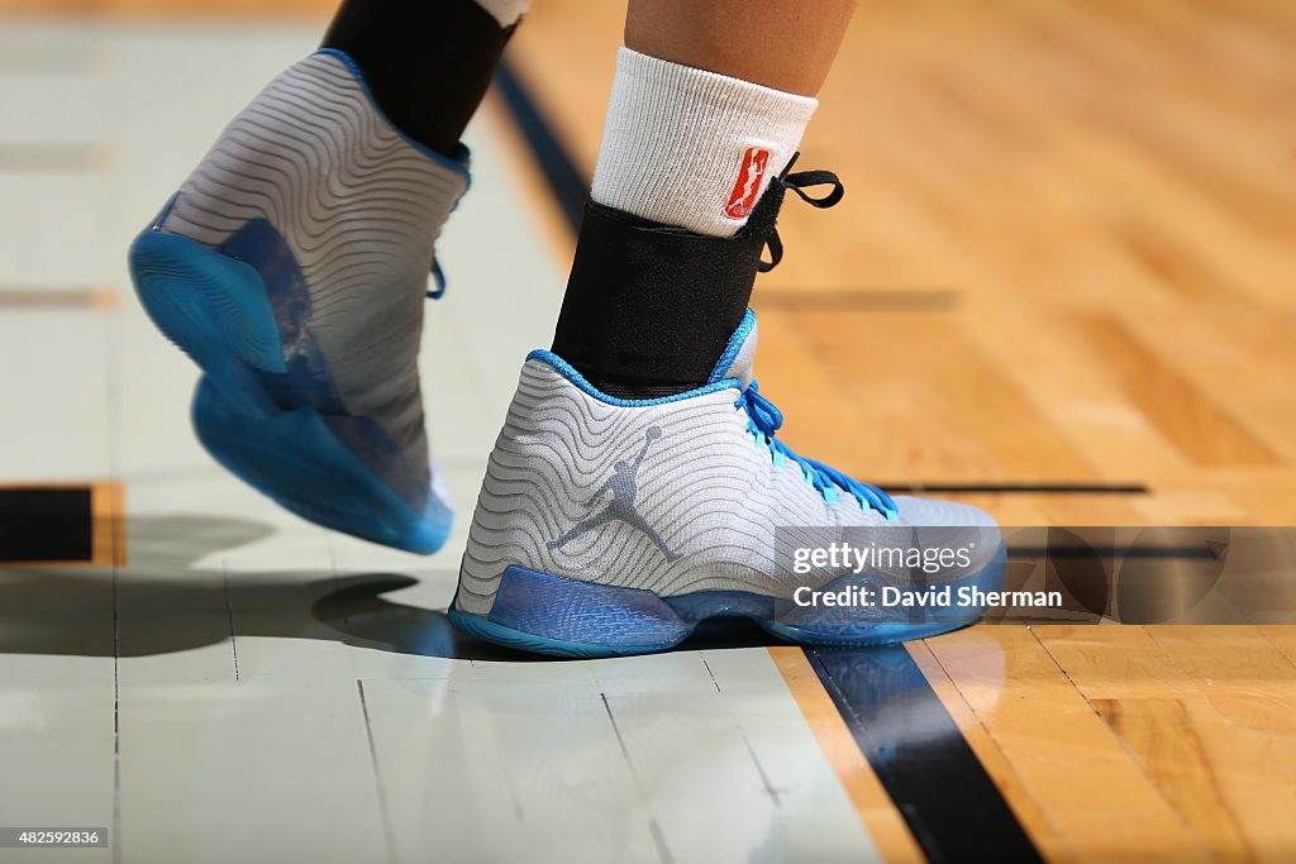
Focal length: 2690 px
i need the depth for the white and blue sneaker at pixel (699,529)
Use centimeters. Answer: 145.4cm
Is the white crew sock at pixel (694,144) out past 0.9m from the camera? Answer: yes
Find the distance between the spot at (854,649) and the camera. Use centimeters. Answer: 151.0cm
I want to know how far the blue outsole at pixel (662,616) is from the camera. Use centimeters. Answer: 147.1cm
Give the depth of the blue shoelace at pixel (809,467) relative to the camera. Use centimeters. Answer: 151.5cm
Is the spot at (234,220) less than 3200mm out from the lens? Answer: yes
